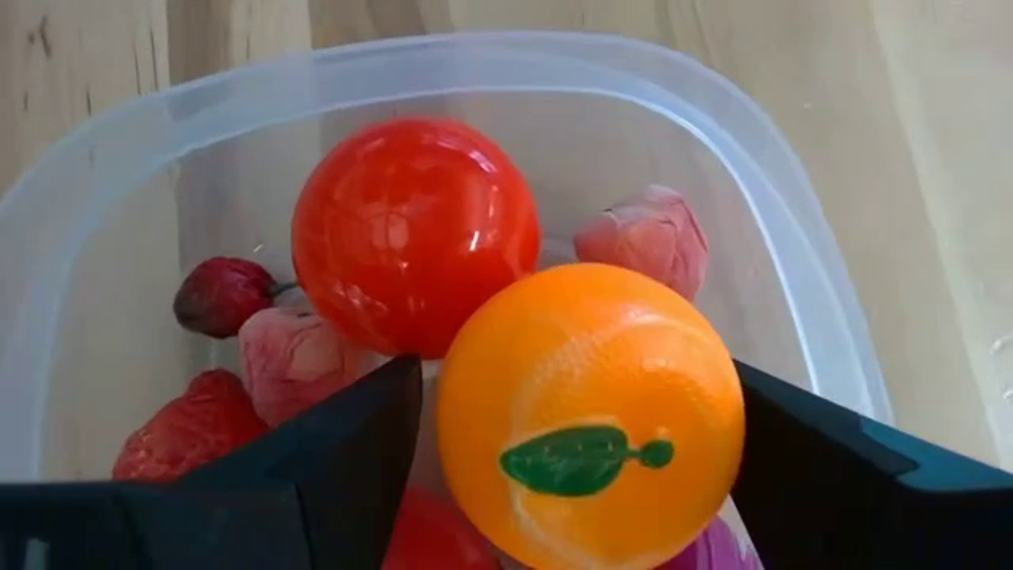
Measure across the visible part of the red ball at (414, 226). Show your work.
True span ≈ 4.9 cm
Edges: (322, 314), (497, 148)
Span in the image = √((497 − 322)² + (314 − 148)²) = 241 px
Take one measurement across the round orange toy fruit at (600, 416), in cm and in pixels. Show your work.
True span ≈ 4.6 cm
Edges: (437, 416), (743, 416)
Span in the image = 743 − 437 = 306 px
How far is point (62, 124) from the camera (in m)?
0.146
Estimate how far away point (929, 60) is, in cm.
15.3
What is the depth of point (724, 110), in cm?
15.0
